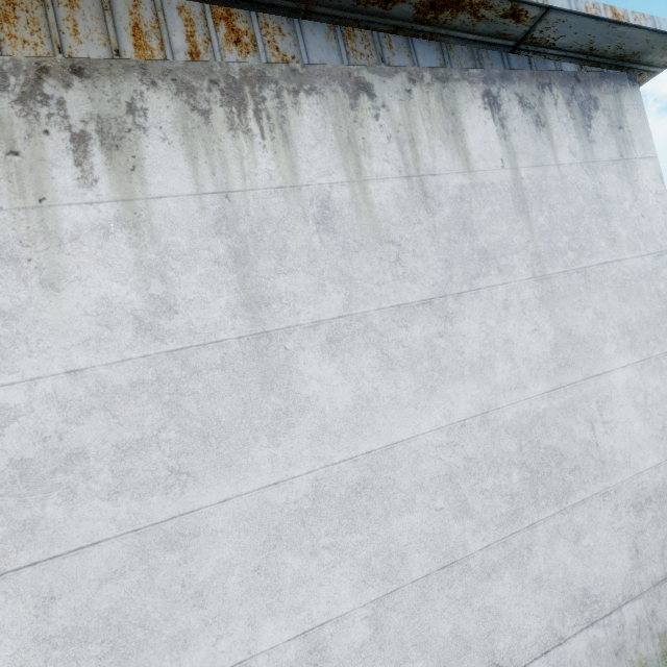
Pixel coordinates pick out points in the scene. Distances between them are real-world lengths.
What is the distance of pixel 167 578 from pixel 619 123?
7670mm

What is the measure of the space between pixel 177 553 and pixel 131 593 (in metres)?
0.41

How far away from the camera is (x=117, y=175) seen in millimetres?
2926

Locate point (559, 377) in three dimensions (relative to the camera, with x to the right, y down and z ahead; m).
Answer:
(2.72, 0.53, 4.03)

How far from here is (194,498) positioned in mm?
2846

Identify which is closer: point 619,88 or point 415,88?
point 415,88

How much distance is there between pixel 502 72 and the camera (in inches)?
167

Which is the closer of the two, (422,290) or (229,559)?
(229,559)

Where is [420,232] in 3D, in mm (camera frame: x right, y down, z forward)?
(965, -1116, 3699)

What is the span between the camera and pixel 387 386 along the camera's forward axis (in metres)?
3.42

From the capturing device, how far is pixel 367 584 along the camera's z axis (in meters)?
3.17

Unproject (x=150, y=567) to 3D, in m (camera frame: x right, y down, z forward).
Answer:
(-1.49, 1.90, 2.71)

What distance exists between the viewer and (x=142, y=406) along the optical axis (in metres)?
2.81

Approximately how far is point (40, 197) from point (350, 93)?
3131 millimetres

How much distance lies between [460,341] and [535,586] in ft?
9.21

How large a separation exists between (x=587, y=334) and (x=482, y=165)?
2.49m

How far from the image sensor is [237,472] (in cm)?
296

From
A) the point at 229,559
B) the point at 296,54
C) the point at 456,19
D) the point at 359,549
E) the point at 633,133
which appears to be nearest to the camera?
the point at 229,559

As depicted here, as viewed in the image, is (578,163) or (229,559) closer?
(229,559)

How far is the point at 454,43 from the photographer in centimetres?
407

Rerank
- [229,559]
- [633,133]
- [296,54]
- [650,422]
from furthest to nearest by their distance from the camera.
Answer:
[633,133] → [650,422] → [296,54] → [229,559]

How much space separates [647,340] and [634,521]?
2.32 meters

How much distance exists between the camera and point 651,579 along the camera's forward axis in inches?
162
